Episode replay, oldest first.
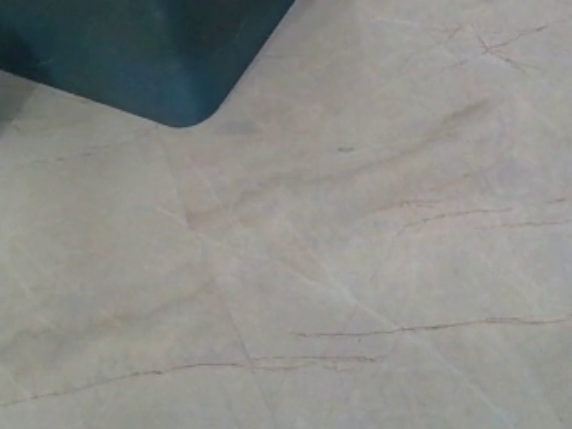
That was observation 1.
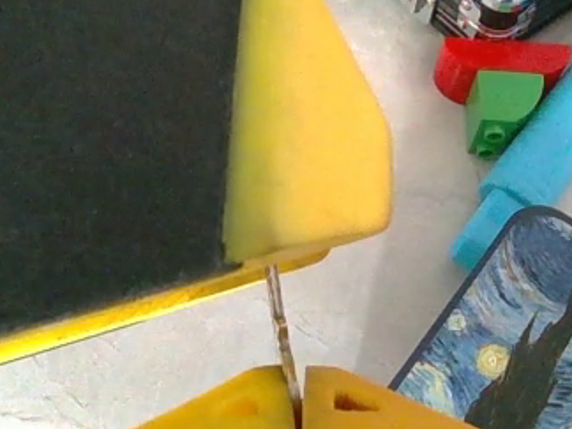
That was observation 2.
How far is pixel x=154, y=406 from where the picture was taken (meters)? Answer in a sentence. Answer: Pixel x=154, y=406 appears at a camera distance of 0.296 meters.
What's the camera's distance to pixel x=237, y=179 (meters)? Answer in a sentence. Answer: The estimated depth of pixel x=237, y=179 from the camera is 0.061 meters.
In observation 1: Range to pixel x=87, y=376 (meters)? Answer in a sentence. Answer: Pixel x=87, y=376 has a depth from the camera of 0.174 meters.
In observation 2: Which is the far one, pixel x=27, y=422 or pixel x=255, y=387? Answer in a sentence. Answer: Looking at pixel x=27, y=422 and pixel x=255, y=387, the one further back is pixel x=27, y=422.
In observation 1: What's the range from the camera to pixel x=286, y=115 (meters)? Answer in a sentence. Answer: The estimated depth of pixel x=286, y=115 from the camera is 0.213 meters.
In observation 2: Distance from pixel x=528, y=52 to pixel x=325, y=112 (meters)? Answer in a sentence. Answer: Pixel x=325, y=112 and pixel x=528, y=52 are 0.297 meters apart.
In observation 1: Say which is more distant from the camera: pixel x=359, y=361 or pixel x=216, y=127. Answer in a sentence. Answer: Looking at pixel x=359, y=361 and pixel x=216, y=127, the one further back is pixel x=216, y=127.
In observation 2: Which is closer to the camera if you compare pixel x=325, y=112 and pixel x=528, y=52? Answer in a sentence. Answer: Checking pixel x=325, y=112 against pixel x=528, y=52, the one with less depth is pixel x=325, y=112.
